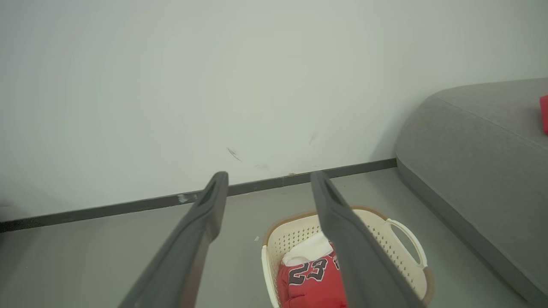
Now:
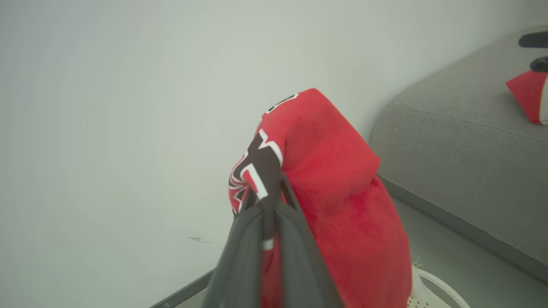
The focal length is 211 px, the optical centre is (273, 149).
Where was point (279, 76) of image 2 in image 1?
[338, 40]
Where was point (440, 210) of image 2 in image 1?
[441, 200]
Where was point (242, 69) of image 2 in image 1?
[310, 25]
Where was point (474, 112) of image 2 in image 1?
[499, 116]
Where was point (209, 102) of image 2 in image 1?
[277, 45]
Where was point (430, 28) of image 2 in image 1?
[499, 38]
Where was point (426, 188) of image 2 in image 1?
[435, 177]
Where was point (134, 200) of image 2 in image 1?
[203, 103]
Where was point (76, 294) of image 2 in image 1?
[144, 159]
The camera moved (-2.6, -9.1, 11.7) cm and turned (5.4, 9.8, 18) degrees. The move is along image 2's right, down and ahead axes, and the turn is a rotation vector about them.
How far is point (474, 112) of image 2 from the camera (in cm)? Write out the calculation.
Same point in image 1: (499, 116)
Lens distortion: too large to triangulate
Estimated depth ≈ 40.1 cm
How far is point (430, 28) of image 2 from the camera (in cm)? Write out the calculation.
Same point in image 1: (499, 38)
Lens distortion: too large to triangulate
Estimated depth ≈ 59.9 cm
